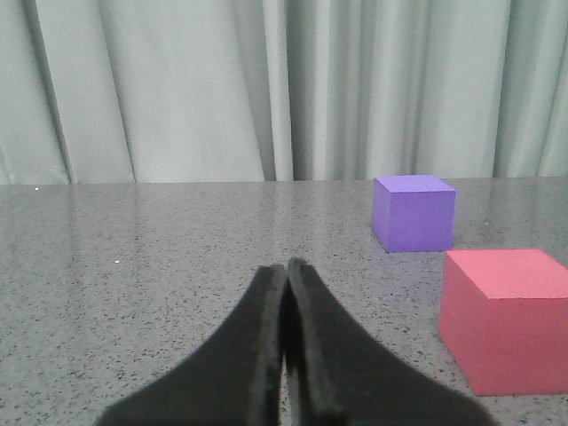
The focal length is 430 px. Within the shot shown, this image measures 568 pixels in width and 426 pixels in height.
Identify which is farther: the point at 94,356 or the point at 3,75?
the point at 3,75

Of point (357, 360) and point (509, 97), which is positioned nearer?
point (357, 360)

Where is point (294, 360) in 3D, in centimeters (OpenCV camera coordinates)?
(0.2, 3.6, 9.5)

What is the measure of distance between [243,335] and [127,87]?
2.040 ft

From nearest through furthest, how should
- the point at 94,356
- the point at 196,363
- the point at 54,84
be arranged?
the point at 196,363, the point at 94,356, the point at 54,84

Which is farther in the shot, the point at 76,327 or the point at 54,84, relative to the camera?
the point at 54,84

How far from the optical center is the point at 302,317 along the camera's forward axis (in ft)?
0.293

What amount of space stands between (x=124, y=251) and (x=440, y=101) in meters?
0.495

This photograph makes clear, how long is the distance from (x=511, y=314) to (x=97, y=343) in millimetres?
246

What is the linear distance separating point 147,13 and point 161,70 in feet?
0.249

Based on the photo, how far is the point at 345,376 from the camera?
0.066 meters

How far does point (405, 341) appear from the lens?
280 millimetres

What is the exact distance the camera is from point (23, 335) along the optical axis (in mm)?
293

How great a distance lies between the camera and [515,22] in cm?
62.7

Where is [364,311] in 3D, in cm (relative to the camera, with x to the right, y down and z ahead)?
(5.7, 8.6, 31.4)

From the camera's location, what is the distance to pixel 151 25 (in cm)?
60.7

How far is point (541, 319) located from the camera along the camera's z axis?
22.2 centimetres

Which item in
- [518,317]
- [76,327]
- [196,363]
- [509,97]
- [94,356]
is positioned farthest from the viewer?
[509,97]

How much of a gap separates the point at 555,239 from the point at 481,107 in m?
0.270

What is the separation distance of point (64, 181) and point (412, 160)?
1.797 feet

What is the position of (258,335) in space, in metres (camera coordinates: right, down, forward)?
(-0.005, 0.026, 0.079)

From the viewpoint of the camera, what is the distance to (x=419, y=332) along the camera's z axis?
290mm

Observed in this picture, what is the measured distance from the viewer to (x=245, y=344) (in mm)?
77
